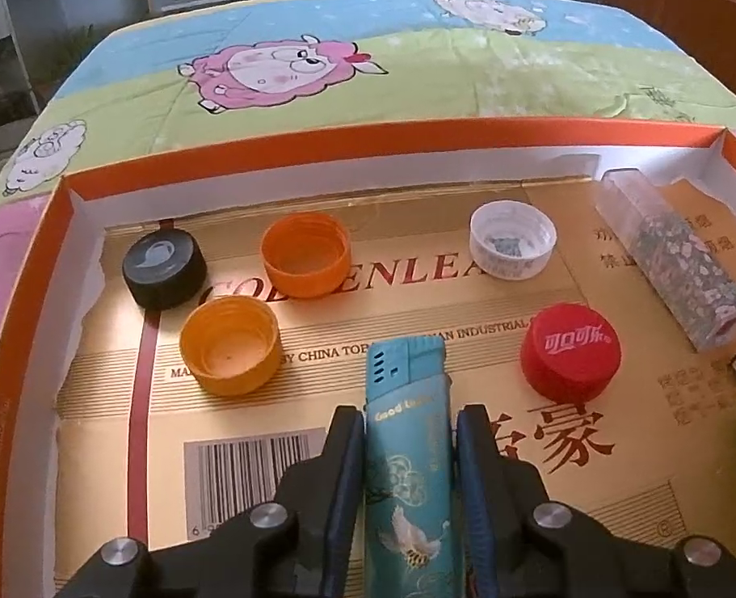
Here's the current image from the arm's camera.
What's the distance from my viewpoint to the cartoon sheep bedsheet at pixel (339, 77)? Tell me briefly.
Somewhere near 27.3 cm.
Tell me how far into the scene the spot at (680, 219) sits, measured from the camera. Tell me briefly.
15.8 cm.
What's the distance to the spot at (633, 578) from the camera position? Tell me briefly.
Estimated at 6.3 cm.
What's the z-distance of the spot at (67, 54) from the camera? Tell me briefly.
About 136.8 cm from the camera.
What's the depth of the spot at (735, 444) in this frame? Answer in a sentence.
That's 12.1 cm.
